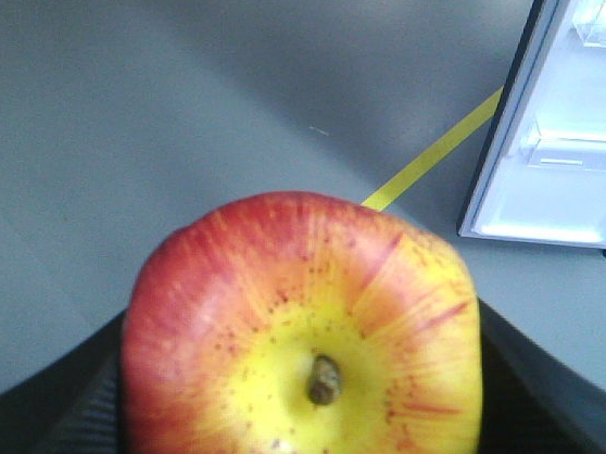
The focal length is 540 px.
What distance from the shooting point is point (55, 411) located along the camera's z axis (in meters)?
0.08

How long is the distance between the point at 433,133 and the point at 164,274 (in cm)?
160.6

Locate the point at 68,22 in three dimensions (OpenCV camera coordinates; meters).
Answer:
(-0.883, -0.775, 2.018)

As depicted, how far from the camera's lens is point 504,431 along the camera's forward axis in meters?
0.09

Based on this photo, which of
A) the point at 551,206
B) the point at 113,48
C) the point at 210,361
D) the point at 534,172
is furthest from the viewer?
the point at 113,48

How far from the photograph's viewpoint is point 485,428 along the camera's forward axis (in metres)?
0.10

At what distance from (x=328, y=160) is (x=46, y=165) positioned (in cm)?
83.7

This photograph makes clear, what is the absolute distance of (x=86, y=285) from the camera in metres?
1.37

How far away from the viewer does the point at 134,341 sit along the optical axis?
0.09m

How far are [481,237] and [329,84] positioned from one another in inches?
30.07

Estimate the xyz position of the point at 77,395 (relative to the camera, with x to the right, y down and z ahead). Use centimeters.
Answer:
(-3.2, 2.4, 8.0)

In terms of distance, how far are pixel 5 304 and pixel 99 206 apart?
13.12 inches

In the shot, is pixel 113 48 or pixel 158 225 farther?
pixel 113 48

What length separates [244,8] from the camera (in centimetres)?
204.0

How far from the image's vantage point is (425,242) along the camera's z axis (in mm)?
103

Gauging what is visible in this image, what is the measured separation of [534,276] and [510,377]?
1.36m

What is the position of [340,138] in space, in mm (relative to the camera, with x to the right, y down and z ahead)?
(115, -271, 1624)

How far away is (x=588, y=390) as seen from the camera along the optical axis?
8.3cm

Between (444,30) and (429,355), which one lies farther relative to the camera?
(444,30)

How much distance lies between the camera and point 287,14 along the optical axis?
2.01 metres

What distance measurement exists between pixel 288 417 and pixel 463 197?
1.46 meters

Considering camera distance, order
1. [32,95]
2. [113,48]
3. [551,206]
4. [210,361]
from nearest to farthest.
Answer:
1. [210,361]
2. [551,206]
3. [32,95]
4. [113,48]

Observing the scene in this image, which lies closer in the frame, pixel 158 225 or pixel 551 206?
pixel 551 206
